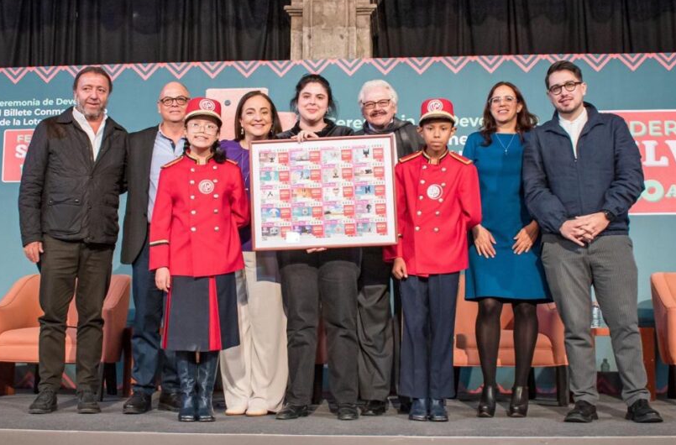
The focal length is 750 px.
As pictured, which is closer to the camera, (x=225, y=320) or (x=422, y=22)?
(x=225, y=320)

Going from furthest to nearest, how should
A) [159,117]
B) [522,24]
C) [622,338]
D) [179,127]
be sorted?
[522,24] > [159,117] > [179,127] > [622,338]

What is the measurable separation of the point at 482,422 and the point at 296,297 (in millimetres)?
1075

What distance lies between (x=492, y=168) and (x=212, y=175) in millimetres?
1419

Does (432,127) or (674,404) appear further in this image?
(674,404)

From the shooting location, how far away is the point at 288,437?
3072 mm

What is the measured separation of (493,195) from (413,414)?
1174mm

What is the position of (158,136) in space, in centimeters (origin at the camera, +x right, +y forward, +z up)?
(-100, 420, 48)

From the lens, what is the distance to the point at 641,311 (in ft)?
17.4

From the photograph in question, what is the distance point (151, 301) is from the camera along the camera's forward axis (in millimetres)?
4092

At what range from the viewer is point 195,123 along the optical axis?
12.1ft

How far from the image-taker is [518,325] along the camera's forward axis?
3.79m

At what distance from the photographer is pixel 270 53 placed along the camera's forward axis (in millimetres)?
7494

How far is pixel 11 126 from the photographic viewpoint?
5729 mm

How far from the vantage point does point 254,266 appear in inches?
155

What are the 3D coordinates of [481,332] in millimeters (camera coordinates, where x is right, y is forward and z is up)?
(717, 3752, -548)

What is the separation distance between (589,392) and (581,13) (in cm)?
470

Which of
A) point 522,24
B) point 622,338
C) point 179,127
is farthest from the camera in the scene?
point 522,24

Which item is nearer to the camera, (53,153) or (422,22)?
(53,153)

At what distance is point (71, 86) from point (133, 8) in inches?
87.4

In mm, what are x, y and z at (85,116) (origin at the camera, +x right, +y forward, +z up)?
(-1356, 4031, 570)

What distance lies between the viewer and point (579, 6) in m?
7.21

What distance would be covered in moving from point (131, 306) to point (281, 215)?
7.88 ft
